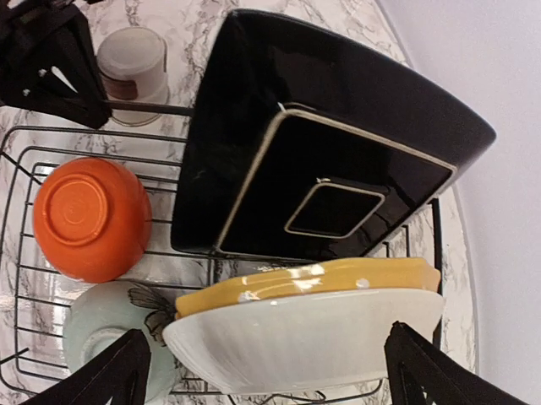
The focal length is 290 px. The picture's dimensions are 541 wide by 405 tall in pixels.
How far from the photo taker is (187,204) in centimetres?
20.4

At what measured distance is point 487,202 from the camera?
0.388 meters

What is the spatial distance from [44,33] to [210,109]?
107 millimetres

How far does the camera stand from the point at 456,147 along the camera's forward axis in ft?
0.536

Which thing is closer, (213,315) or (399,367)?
(399,367)

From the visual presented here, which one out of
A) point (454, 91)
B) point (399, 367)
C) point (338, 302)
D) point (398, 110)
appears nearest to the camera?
point (399, 367)

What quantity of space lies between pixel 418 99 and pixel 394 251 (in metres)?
0.258

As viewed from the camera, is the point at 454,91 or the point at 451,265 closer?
the point at 451,265

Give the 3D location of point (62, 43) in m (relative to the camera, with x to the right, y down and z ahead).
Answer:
(-0.116, -0.090, 0.122)

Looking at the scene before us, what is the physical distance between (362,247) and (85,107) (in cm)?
25.3

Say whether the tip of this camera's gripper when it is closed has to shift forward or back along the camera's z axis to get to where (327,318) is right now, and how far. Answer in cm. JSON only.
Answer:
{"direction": "forward", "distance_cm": 2.4}

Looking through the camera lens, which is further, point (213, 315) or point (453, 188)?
point (453, 188)

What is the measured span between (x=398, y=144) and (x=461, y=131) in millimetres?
55

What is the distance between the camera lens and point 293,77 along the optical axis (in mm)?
125

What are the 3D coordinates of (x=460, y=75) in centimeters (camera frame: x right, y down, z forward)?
(34.6, -22.0, 40.0)

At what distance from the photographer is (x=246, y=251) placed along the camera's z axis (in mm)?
234

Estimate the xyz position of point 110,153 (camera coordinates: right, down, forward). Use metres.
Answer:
(-0.162, -0.049, 0.275)

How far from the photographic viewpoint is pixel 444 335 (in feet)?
1.144

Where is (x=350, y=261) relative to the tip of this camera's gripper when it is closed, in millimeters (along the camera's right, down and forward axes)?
(36, -24, 31)

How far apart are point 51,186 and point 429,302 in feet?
0.889

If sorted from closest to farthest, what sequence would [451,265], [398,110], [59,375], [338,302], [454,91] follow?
1. [338,302]
2. [398,110]
3. [59,375]
4. [451,265]
5. [454,91]

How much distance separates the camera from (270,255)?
0.244 metres

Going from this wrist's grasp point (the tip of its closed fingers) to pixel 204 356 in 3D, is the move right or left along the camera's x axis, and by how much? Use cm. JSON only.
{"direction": "left", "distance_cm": 3.5}

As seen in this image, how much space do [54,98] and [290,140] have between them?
0.538ft

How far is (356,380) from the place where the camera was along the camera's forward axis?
0.420 ft

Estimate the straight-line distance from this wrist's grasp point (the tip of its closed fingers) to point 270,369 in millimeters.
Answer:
46

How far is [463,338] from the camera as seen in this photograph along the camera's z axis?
0.360m
